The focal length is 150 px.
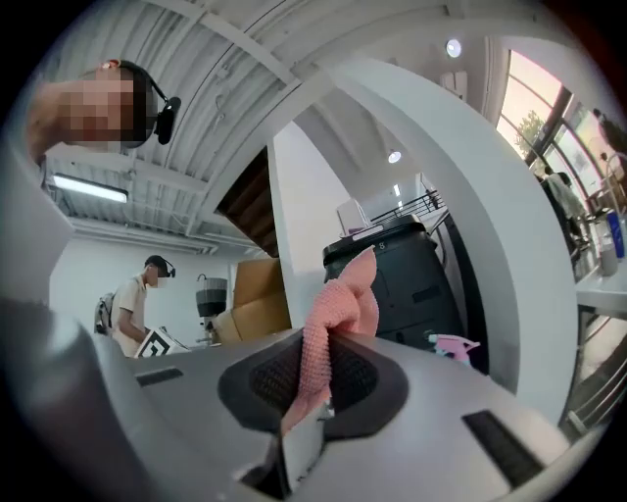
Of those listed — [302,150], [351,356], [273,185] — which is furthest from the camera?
[302,150]

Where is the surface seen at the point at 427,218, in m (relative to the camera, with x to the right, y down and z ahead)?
(3.566, -1.181, 3.978)

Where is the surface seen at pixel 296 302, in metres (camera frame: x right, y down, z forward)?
(-0.103, 0.254, 0.770)

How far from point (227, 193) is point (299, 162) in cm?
128.8

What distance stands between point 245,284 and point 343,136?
374.6 centimetres

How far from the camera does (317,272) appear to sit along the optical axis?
1.00 metres

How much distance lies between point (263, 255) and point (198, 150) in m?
2.85

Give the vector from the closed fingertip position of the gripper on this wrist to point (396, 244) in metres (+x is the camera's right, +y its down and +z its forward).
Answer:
(0.346, -0.098, 0.469)

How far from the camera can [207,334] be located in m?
0.90

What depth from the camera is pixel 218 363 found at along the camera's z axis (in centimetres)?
5.0

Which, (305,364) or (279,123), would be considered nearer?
(305,364)

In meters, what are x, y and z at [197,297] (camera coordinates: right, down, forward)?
(-1.376, 0.493, 1.422)

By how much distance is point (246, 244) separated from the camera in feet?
10.17

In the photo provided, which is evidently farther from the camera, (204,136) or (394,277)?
(204,136)

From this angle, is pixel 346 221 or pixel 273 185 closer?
pixel 273 185

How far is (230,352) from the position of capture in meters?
0.06

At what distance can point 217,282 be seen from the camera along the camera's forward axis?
150.0 centimetres

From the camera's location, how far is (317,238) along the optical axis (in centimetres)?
117.5

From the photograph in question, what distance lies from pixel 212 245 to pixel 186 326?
66.51 inches

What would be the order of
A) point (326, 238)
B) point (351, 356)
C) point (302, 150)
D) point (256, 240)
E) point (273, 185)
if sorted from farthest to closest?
1. point (256, 240)
2. point (302, 150)
3. point (326, 238)
4. point (273, 185)
5. point (351, 356)

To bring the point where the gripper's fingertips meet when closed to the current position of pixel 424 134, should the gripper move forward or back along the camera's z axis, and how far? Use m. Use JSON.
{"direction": "forward", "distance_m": 0.195}

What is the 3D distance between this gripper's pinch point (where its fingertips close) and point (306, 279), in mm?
773

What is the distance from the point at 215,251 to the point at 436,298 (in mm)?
3696

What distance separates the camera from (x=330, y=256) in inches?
26.94

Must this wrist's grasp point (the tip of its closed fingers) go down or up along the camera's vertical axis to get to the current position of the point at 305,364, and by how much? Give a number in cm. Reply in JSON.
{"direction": "down", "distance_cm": 2.4}

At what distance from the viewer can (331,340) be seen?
95 millimetres
